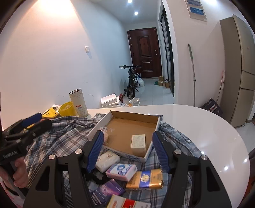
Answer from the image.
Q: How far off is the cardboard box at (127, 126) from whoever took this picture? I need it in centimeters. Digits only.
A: 41.4
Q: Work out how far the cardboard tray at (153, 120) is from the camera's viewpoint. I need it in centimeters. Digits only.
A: 38.8
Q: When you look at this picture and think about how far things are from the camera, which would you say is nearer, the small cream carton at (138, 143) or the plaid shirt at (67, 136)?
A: small cream carton
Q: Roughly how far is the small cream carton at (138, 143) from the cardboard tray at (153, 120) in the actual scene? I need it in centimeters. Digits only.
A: 14.4
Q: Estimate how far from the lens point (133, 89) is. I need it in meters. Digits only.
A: 2.050
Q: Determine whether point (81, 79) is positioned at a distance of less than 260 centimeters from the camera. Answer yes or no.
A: yes
